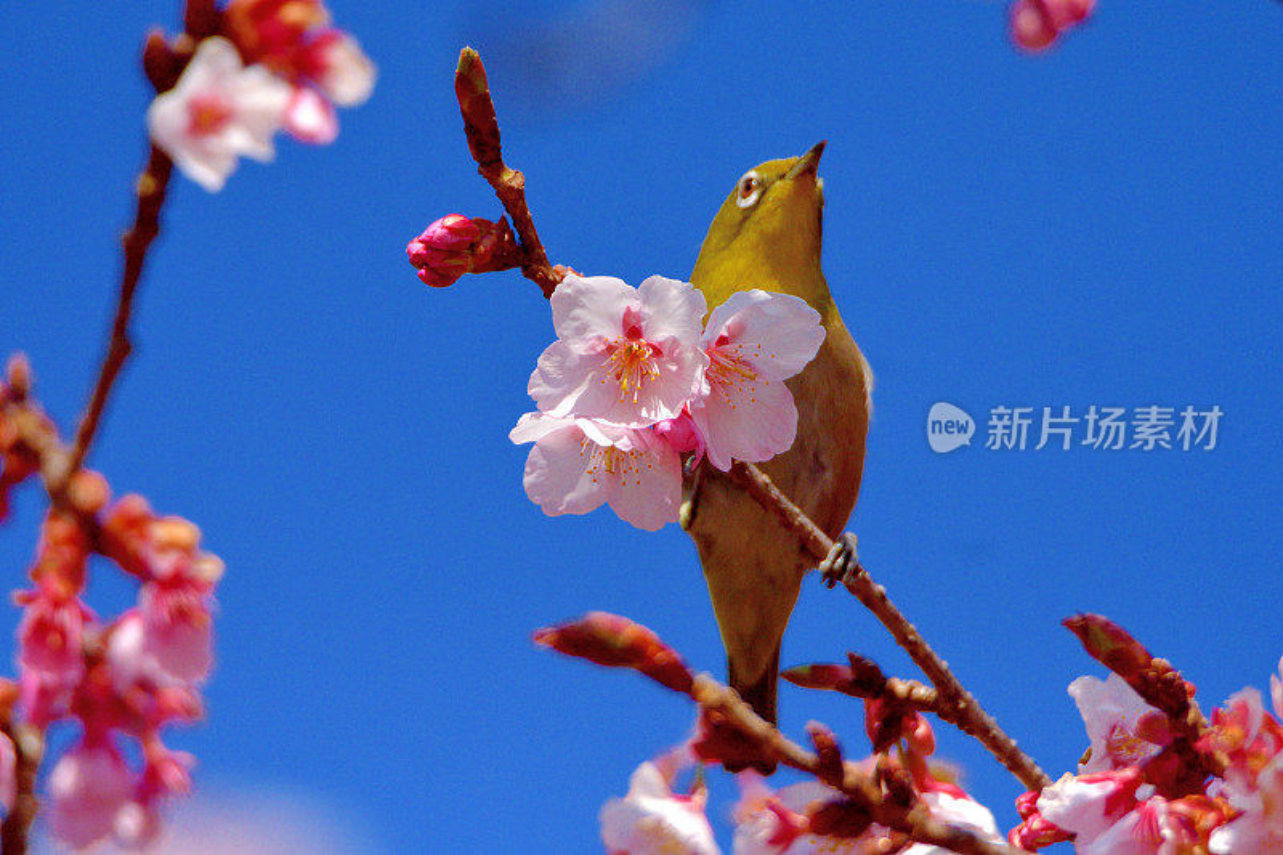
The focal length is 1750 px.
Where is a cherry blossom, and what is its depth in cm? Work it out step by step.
Position in the image: (621, 350)
Edges: (530, 384), (700, 323)
Size in pixels = √((700 − 530)² + (384 − 323)²) = 181 px
Physical size ≈ 3.2 cm
Depth = focal length × physical size ÷ size in pixels = 1750 × 3.2 ÷ 181 = 30.9 cm
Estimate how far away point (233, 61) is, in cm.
21.9
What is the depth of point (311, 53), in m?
0.23
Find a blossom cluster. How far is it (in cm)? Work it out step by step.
Position in the image: (658, 392)
Edges: (526, 459), (818, 318)
Size in pixels = √((818 − 526)² + (459 − 318)²) = 324 px
Physical size ≈ 5.7 cm
Depth = focal length × physical size ÷ size in pixels = 1750 × 5.7 ÷ 324 = 30.8 cm
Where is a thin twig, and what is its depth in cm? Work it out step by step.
Position in the image: (743, 472)
Edges: (454, 81), (1032, 786)
Size in pixels = √((1032 − 454)² + (786 − 81)²) = 912 px
Physical size ≈ 15.3 cm
Depth = focal length × physical size ÷ size in pixels = 1750 × 15.3 ÷ 912 = 29.4 cm
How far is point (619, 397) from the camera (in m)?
0.31
